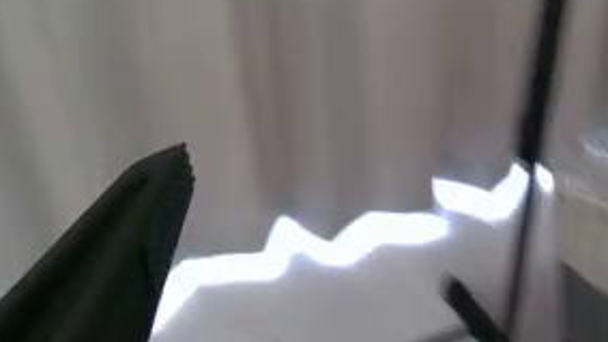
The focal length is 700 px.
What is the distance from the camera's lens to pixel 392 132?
58.68 inches

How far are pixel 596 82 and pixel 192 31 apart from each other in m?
1.021

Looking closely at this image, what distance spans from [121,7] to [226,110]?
255 mm

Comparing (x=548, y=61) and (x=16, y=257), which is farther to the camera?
(x=16, y=257)

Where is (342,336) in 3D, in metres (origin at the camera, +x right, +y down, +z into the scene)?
(0.075, 0.310, 1.295)

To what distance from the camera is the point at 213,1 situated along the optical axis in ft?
3.989

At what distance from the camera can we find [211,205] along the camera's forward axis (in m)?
1.464

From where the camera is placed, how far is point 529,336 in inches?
49.26

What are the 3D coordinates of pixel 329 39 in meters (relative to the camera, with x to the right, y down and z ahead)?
(0.053, -0.246, 1.343)

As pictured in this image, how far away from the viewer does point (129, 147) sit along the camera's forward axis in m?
1.341

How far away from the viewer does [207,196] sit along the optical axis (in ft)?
4.743

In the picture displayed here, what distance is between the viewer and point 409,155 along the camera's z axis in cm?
153.6

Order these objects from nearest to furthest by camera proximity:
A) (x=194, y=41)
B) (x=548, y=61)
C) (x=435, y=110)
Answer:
(x=548, y=61) → (x=194, y=41) → (x=435, y=110)

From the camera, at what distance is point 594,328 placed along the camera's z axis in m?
0.953

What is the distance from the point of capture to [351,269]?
144.5 centimetres

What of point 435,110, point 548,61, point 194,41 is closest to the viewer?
point 548,61

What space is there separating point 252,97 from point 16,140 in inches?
16.28

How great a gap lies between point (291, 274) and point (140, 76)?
18.98 inches

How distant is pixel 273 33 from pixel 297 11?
0.060 metres

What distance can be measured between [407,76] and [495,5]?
23.3cm

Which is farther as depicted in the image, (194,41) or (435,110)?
(435,110)

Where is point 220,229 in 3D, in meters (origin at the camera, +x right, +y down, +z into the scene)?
(-0.171, 0.126, 1.510)
